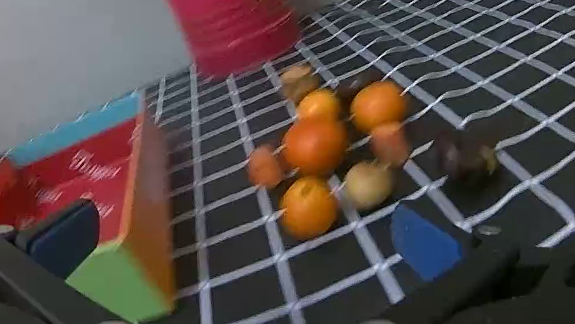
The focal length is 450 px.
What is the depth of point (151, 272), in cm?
22.2
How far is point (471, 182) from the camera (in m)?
0.217
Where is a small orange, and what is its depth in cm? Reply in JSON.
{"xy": [311, 206], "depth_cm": 23.0}
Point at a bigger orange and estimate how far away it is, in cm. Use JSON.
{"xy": [314, 144], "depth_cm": 27.6}
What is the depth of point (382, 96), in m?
0.293
